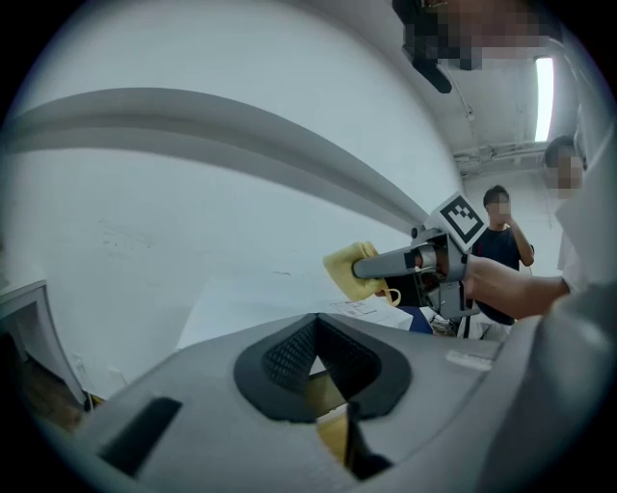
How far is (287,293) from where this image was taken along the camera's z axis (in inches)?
13.59

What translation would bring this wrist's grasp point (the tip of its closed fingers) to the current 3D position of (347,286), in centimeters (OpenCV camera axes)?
(4.2, 0.4, 8.6)

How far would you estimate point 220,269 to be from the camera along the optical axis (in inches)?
18.03

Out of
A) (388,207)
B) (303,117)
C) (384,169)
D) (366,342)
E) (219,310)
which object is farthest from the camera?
(388,207)

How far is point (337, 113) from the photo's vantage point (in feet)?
1.54

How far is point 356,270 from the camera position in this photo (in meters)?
0.19

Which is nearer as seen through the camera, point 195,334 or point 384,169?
point 195,334

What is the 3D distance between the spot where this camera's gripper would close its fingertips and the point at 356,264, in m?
0.10

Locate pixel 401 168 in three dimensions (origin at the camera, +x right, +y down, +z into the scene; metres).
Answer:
(0.518, -0.442, 0.702)

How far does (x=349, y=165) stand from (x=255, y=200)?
43.4 cm

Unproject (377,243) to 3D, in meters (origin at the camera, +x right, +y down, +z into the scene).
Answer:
(0.412, -0.015, 0.862)

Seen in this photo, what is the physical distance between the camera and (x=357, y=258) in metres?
0.19

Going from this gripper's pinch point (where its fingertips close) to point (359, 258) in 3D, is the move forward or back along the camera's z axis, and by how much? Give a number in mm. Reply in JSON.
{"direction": "forward", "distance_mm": 79}

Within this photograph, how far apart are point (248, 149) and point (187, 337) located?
602 mm

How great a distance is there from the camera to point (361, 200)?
0.78 metres

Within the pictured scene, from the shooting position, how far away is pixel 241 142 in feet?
1.50

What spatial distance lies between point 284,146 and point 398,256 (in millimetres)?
608

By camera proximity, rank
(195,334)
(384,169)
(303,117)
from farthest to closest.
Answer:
(384,169) → (303,117) → (195,334)

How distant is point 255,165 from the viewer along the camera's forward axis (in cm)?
49.7

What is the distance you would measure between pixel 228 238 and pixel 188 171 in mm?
279

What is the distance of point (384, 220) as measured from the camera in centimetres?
89.3

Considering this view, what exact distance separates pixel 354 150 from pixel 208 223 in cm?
61.7

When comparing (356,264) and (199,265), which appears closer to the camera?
(356,264)

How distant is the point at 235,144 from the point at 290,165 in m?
0.23

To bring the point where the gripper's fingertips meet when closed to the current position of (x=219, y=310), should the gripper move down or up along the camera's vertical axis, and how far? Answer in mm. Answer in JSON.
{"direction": "down", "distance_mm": 52}

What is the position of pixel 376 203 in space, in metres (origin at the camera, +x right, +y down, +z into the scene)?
(0.406, -0.262, 0.845)

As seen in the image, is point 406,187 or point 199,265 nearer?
point 199,265
